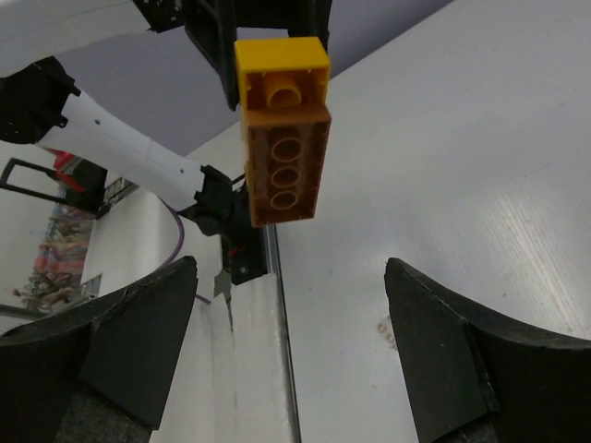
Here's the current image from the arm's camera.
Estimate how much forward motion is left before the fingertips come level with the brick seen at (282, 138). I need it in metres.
0.031 m forward.
